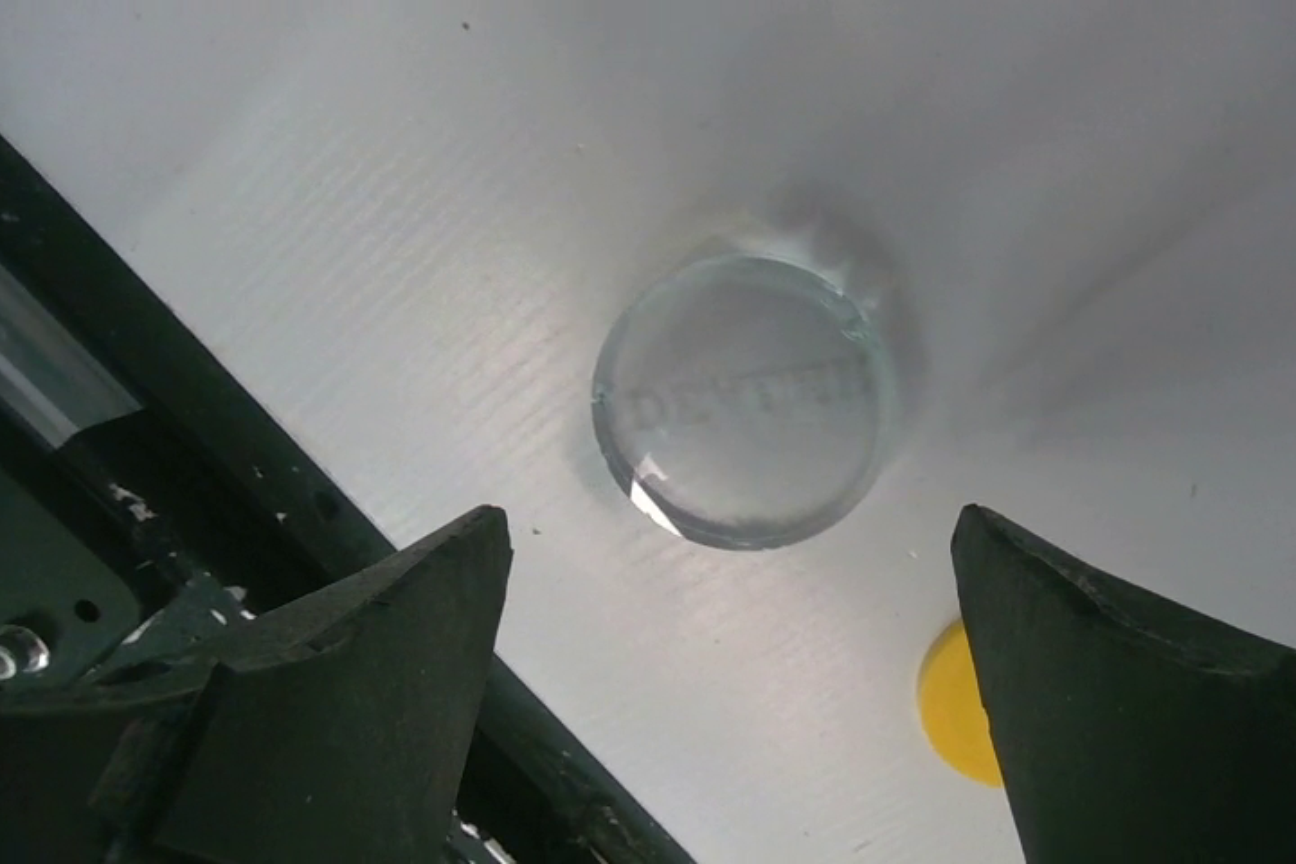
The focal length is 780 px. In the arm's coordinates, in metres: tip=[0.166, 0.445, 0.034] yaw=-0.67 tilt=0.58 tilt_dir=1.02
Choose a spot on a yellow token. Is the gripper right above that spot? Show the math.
Yellow token: pixel (954, 719)
Spot straight below the gripper: (742, 472)
Gap right in the image ~ 0.052 m
Gap up in the image ~ -0.061 m
Image right, in the arm's axes = (cos(yaw), sin(yaw)) = (cos(-0.67), sin(-0.67)) = (0.784, -0.621)
Image up, in the arm's axes = (-sin(yaw), cos(yaw)) = (0.621, 0.784)
Move = gap right * image right + gap up * image up = 0.052 * (0.784, -0.621) + (-0.061) * (0.621, 0.784) = (0.003, -0.080) m
Goal = tip + move = (0.166, 0.445) + (0.003, -0.080) = (0.169, 0.365) m
Distance to move = sqrt(0.003**2 + (-0.080)**2) = 0.080 m
Lined up (within 0.02 m)? 0.080 >= 0.02, so no
